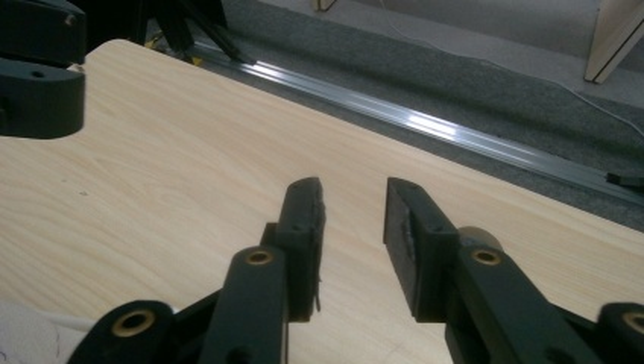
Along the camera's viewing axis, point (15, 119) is 0.10 metres out.
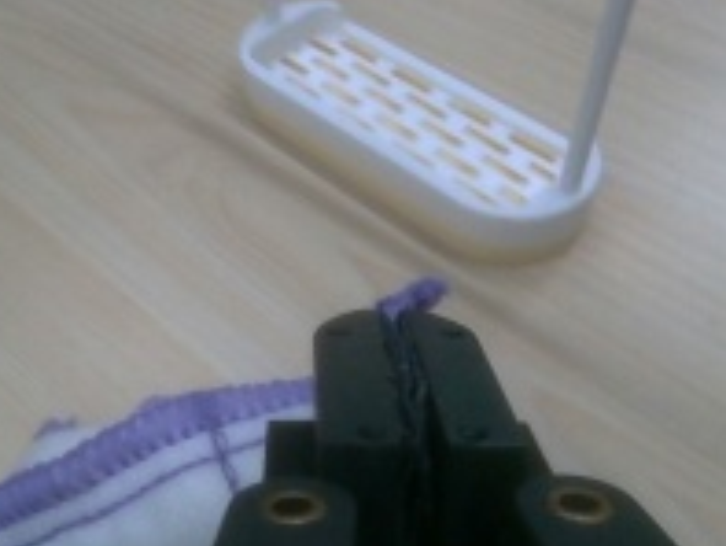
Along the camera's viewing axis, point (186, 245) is 0.31 metres out.
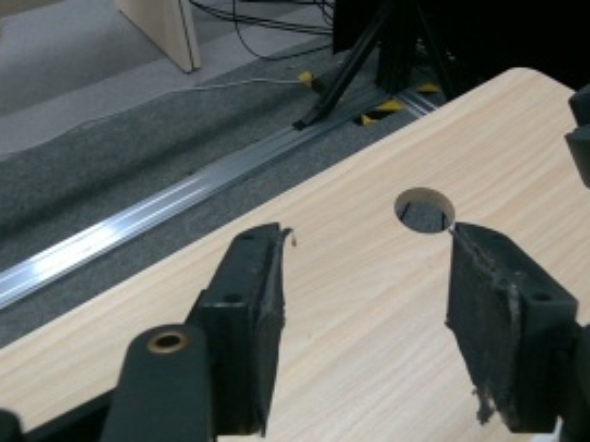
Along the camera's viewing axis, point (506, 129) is 0.44 metres out.
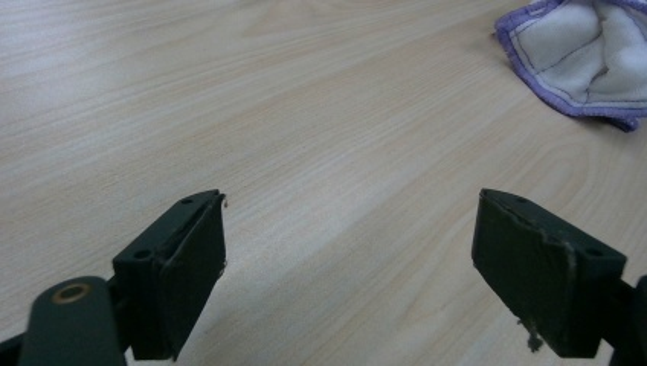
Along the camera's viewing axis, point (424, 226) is 0.15 metres out.
